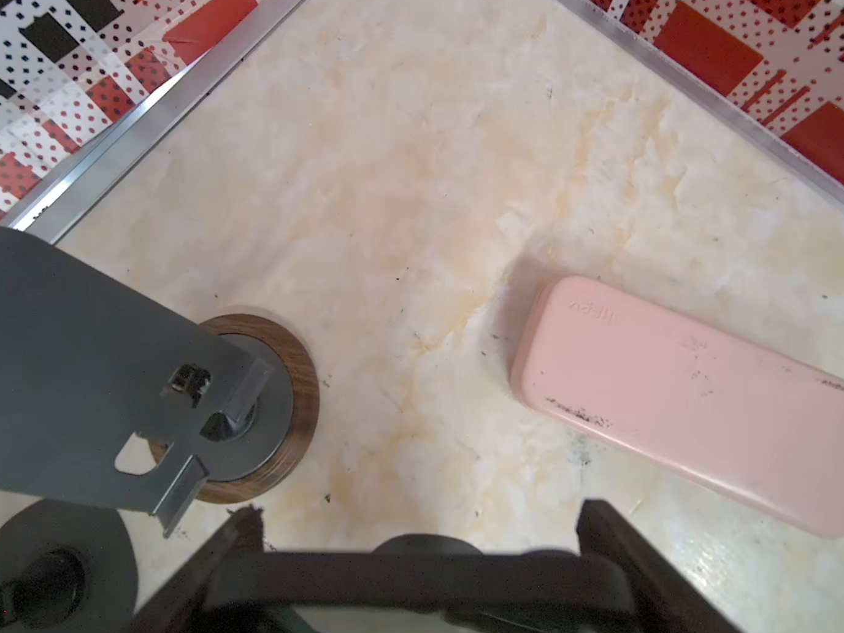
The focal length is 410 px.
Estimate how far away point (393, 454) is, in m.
0.222
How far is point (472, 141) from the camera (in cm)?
25.6
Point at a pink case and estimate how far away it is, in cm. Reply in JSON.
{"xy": [768, 429], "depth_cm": 19.1}
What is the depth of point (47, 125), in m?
0.270
